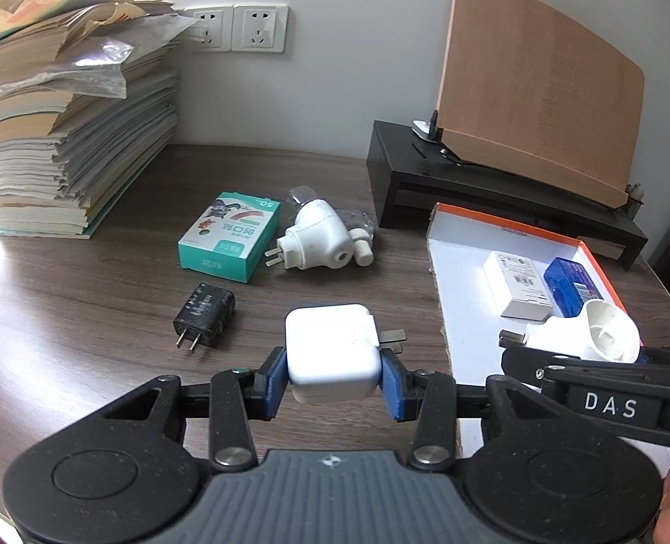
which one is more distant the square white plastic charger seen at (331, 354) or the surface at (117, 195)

the surface at (117, 195)

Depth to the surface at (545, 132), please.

roughly 0.386m

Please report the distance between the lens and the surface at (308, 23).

roughly 0.414m

